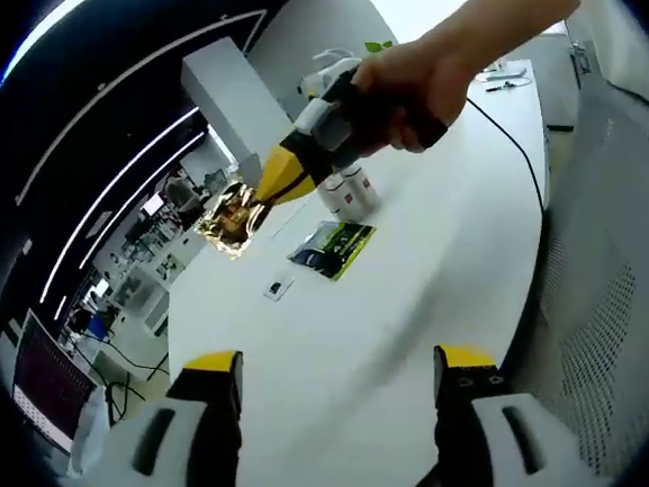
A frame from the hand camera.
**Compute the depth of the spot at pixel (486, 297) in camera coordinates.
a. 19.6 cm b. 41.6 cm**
a

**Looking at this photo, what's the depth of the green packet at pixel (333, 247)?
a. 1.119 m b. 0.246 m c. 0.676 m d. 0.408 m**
d

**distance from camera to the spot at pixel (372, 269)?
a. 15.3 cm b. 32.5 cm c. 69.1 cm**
b

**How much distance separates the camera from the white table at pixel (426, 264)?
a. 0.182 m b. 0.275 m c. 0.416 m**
b

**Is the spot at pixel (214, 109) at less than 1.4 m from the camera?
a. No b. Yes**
a

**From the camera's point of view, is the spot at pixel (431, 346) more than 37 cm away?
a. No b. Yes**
a

